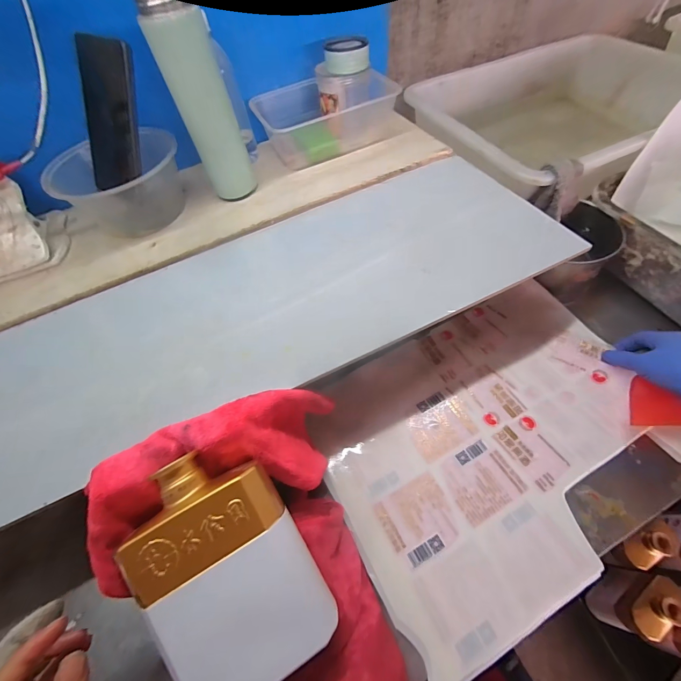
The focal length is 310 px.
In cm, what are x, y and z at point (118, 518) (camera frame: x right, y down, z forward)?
(-17.6, 14.1, 25.0)

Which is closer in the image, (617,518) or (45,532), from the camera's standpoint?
(617,518)

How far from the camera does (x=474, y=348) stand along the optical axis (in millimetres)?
433

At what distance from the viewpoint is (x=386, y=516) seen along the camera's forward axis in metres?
0.34

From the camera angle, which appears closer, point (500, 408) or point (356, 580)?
point (356, 580)

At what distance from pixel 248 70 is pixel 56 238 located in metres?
0.35

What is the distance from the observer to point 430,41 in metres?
0.55

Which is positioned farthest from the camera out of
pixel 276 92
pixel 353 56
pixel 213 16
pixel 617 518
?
pixel 276 92

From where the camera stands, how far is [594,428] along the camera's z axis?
365 mm

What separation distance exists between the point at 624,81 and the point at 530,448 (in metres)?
0.81

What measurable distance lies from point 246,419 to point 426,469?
216 mm

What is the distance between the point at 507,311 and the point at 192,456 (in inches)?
17.02

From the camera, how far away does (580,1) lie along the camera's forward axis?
2.099 feet

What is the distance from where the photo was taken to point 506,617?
283mm

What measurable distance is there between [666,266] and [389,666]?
0.53 metres

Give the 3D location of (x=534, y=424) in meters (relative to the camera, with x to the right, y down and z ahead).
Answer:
(0.231, 0.100, 0.375)

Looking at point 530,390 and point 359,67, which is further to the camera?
point 359,67

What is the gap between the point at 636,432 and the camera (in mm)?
352

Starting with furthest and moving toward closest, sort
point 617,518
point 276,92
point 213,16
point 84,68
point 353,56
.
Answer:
point 276,92 → point 353,56 → point 213,16 → point 84,68 → point 617,518

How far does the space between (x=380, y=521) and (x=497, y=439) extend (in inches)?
6.47

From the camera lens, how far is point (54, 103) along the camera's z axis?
0.37 meters

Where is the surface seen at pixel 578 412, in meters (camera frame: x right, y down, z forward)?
(0.287, 0.086, 0.379)

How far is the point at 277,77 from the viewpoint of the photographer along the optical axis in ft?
1.61
